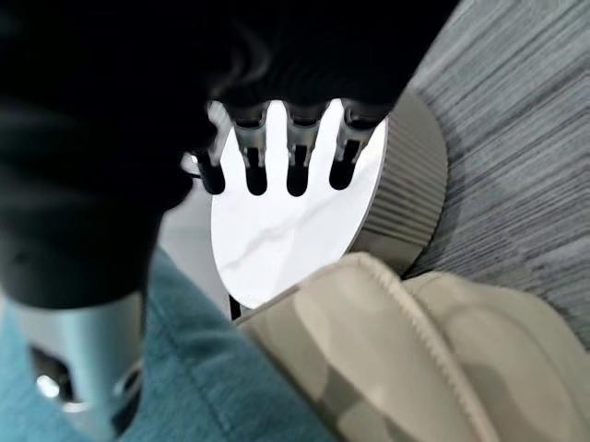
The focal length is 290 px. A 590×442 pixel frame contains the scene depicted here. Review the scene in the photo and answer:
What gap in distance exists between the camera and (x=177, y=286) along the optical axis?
0.506ft

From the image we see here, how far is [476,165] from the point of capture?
1.697ft

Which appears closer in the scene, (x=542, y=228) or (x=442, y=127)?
(x=542, y=228)

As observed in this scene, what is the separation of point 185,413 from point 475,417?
114 millimetres

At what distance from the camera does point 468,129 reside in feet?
1.751

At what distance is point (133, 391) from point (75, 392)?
0.039ft

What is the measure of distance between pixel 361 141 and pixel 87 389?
0.122m

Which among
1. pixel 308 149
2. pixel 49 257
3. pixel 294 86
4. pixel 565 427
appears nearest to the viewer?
pixel 49 257

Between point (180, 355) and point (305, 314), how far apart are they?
71mm

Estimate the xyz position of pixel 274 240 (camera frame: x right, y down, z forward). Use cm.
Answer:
(-1.4, 1.2, 58.4)

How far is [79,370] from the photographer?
60mm

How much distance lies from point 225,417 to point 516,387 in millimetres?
167

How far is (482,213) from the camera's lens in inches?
19.72

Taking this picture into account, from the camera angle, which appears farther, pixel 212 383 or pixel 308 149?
pixel 308 149

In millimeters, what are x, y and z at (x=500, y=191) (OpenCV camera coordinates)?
(364, -73, 485)

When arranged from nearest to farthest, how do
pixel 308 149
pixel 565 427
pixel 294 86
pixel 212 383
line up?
pixel 294 86
pixel 212 383
pixel 308 149
pixel 565 427

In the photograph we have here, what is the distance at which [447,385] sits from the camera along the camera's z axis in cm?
12.3

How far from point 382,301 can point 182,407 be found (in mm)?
100

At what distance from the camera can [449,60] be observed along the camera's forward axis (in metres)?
0.575

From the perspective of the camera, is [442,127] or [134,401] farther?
[442,127]

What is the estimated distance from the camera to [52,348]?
0.190 ft

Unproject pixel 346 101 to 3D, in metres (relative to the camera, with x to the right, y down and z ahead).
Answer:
(0.020, -0.041, 0.089)

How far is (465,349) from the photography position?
16.8 centimetres
